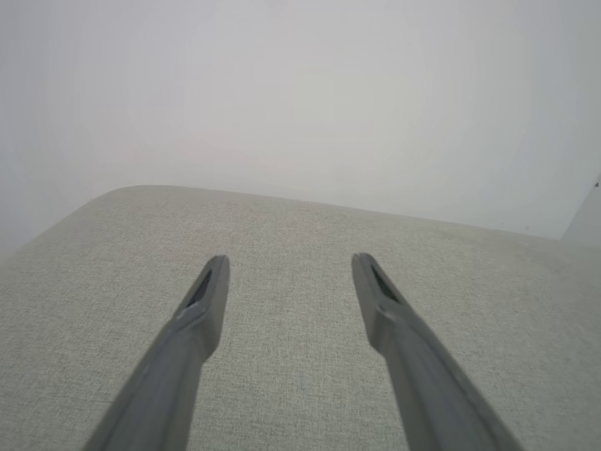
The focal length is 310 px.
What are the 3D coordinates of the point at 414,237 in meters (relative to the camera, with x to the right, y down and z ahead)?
(0.167, 0.017, 0.463)

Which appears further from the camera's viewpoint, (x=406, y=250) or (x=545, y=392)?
(x=406, y=250)

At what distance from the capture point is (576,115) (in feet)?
2.154

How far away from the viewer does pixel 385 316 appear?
0.081m

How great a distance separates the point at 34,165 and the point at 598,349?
3.446 feet

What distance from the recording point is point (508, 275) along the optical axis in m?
0.403

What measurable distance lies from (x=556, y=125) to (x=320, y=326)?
0.731 meters

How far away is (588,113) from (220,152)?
2.667 ft

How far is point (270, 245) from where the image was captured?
0.391 meters

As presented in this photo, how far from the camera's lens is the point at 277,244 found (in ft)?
1.296

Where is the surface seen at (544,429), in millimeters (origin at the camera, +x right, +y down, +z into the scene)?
(188, 158, 238)

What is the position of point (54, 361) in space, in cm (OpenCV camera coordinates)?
(-18.9, 10.5, 23.0)

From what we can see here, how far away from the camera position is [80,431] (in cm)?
19.6

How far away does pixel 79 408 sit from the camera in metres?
0.206

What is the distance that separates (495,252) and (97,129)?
31.63 inches

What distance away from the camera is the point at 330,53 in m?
0.589

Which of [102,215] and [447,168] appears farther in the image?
[447,168]

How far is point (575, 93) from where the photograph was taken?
2.081 feet

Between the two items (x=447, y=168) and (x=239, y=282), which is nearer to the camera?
(x=239, y=282)

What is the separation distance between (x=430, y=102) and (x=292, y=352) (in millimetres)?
593

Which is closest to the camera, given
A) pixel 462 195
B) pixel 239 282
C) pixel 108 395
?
pixel 108 395

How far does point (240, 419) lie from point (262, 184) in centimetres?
56.3

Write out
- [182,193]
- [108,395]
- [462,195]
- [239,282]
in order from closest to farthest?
[108,395] → [239,282] → [182,193] → [462,195]
